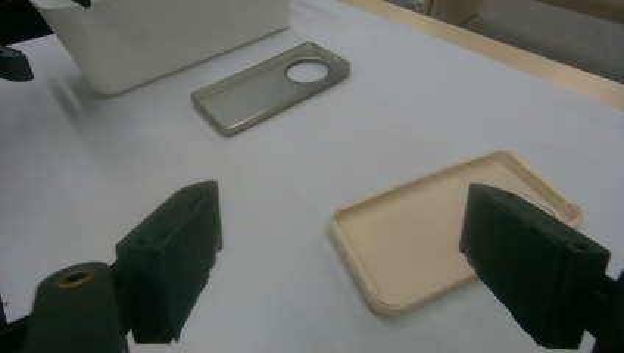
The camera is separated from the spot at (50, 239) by 23.2 cm.
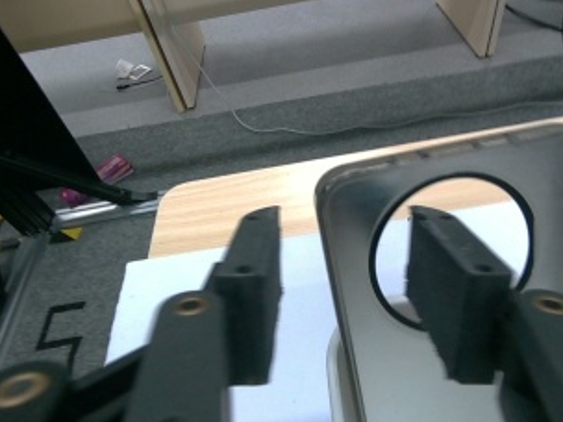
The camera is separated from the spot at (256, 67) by 179.9 cm.
